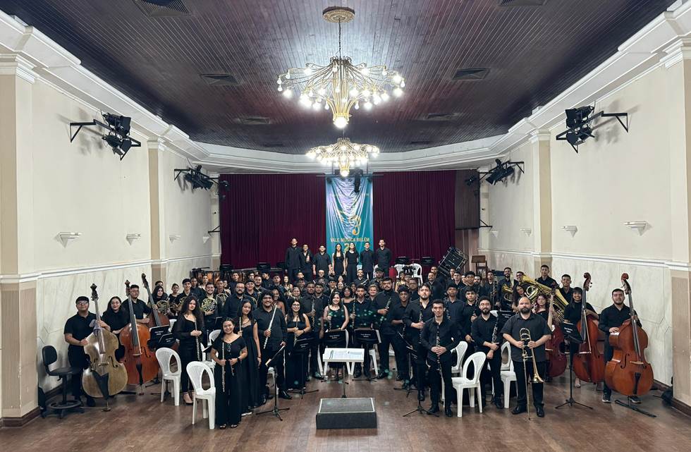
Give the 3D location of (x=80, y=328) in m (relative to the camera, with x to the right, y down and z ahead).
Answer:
(-3.82, 1.48, 7.91)

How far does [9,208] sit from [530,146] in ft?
35.4

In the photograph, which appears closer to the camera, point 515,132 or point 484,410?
point 484,410

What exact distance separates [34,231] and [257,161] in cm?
1048

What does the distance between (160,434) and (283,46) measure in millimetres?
5589

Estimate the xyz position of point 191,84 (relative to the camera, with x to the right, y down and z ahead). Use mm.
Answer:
(-2807, -2570, 10016)

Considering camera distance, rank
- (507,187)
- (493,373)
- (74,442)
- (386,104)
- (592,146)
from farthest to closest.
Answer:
1. (507,187)
2. (386,104)
3. (592,146)
4. (493,373)
5. (74,442)

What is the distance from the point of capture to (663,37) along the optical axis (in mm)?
6855

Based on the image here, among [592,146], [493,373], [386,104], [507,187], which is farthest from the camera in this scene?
[507,187]

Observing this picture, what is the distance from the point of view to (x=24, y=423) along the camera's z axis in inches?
277

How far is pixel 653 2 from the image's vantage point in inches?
269

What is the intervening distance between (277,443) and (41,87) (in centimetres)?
596

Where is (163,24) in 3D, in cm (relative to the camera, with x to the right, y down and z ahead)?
(-238, -264, 720)

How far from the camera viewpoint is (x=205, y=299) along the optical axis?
9.72 metres

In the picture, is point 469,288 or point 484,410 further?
point 469,288

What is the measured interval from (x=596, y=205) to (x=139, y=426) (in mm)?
8321

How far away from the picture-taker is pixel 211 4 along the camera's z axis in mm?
6645

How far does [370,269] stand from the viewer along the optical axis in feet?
52.9

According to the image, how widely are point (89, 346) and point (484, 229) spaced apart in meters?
13.8

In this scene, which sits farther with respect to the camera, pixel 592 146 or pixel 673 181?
pixel 592 146

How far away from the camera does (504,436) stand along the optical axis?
6.51 metres

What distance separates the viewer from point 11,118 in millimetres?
7047

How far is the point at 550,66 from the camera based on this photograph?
9.32m
